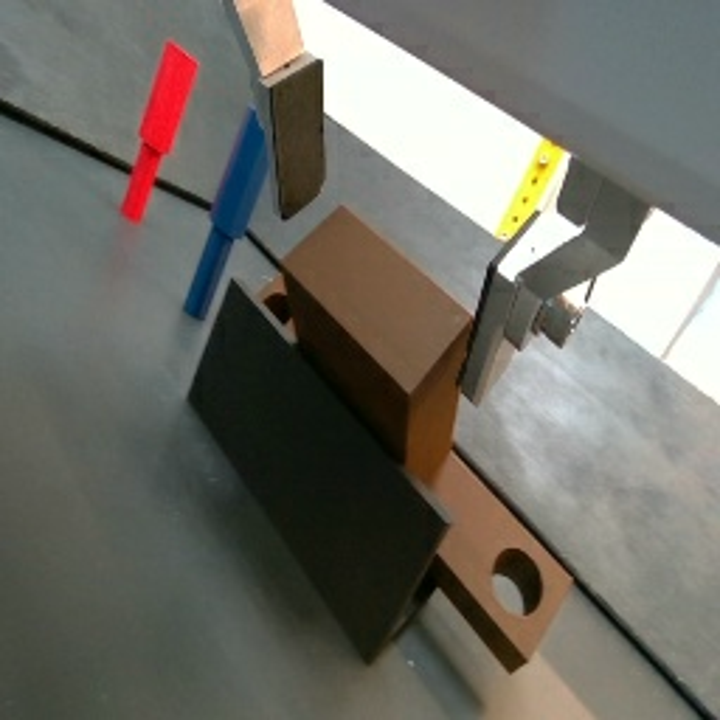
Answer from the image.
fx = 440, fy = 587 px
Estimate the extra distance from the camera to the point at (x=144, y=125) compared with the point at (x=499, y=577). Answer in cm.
5.4 cm
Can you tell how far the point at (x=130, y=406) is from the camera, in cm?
17.7 cm
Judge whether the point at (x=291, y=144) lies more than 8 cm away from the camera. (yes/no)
yes
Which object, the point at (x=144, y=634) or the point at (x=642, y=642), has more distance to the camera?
the point at (x=642, y=642)
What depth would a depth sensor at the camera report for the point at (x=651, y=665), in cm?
29.8 cm
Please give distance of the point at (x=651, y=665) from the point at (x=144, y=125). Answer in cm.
45.3 cm
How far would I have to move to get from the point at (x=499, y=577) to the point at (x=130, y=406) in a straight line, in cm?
21.2 cm
